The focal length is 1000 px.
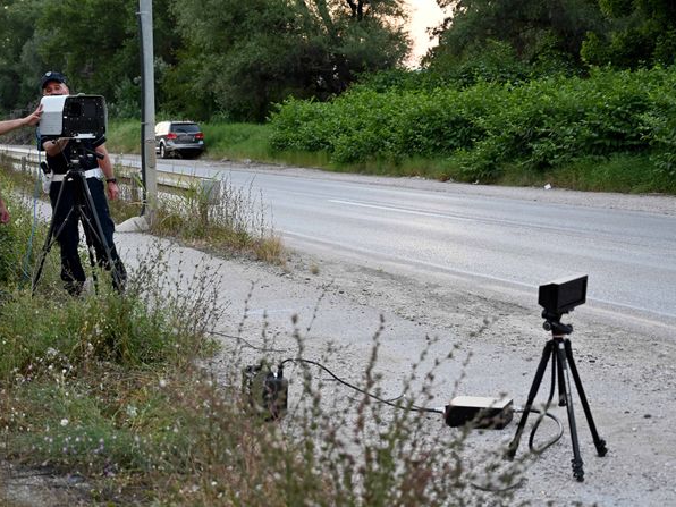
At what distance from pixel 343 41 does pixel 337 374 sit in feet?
140

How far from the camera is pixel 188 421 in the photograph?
13.8 feet

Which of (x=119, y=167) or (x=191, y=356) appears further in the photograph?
(x=119, y=167)

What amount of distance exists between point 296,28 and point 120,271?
42.1 metres

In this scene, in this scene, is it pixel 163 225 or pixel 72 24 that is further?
pixel 72 24

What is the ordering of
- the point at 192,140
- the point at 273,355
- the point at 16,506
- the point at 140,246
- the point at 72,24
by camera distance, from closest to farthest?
the point at 16,506, the point at 273,355, the point at 140,246, the point at 192,140, the point at 72,24

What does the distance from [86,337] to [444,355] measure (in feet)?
8.11

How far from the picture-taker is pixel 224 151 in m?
44.8

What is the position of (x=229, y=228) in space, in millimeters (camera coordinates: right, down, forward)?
(-1360, -313, 12533)

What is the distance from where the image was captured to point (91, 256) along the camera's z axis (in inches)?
299

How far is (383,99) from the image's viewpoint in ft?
113

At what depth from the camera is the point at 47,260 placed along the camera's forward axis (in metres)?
8.00

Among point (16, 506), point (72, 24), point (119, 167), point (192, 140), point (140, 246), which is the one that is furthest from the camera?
point (72, 24)

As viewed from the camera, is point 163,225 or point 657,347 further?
point 163,225

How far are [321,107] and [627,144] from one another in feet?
60.1

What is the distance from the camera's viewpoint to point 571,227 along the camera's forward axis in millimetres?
14731

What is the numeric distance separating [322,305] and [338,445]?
5.74m

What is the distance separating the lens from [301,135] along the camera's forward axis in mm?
37658

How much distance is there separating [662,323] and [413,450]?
18.0ft

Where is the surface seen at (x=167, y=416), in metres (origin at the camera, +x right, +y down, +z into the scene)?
(-0.83, 0.80, 4.86)

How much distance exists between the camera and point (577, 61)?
1566 inches

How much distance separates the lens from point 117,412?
517 centimetres

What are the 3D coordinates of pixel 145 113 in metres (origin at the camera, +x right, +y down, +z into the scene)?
(-2.71, -1.97, 14.09)
